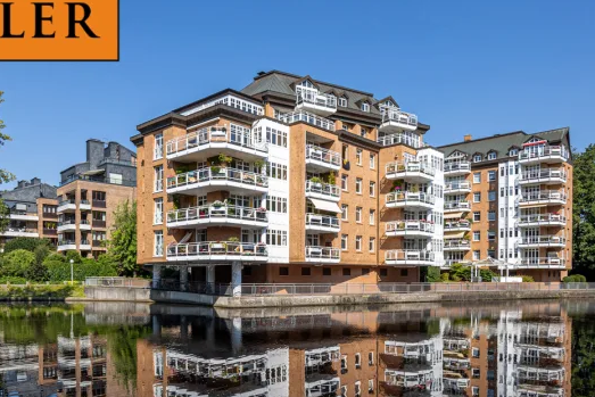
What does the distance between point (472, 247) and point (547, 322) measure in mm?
46680

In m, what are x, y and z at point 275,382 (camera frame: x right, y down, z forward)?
(-0.57, 4.81, 13.34)

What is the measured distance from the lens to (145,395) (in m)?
12.2

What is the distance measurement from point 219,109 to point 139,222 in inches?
541

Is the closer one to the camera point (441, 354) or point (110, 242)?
point (441, 354)

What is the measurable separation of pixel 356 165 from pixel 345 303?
15133 mm

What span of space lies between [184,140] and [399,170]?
75.9 ft

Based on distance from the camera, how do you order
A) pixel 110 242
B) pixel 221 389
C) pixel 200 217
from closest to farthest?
1. pixel 221 389
2. pixel 200 217
3. pixel 110 242

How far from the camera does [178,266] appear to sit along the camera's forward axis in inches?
1869

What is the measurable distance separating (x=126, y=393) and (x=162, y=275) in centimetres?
3707

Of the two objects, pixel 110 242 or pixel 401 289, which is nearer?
pixel 401 289

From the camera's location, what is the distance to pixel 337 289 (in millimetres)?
43811

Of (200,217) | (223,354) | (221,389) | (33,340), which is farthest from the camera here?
(200,217)

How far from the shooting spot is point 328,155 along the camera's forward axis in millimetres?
46861

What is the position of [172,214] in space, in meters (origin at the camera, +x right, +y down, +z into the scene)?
(-10.03, 1.29, 41.43)

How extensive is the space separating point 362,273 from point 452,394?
3989 cm

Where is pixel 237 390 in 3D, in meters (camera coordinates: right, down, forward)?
(-1.47, 4.67, 12.36)

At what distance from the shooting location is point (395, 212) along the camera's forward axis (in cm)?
5508

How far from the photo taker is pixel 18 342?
68.7 feet

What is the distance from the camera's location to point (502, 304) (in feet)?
166

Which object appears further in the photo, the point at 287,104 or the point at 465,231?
the point at 465,231

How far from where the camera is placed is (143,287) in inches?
1906

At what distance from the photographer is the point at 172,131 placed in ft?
142
